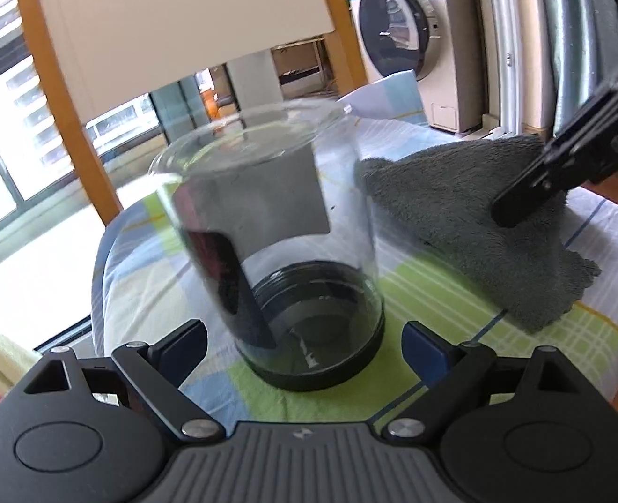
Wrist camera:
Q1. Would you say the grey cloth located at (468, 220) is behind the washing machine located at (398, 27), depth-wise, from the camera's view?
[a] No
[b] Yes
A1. [a] No

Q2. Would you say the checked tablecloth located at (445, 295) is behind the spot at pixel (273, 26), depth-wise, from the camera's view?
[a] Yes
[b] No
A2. [b] No

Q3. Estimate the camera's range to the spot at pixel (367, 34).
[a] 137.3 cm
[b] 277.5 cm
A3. [a] 137.3 cm

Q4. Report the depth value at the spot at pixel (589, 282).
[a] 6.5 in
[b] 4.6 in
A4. [a] 6.5 in

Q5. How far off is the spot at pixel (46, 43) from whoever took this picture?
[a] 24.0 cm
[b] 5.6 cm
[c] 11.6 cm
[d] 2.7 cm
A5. [a] 24.0 cm

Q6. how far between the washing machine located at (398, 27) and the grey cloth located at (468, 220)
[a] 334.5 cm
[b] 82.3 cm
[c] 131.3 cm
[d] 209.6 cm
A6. [c] 131.3 cm

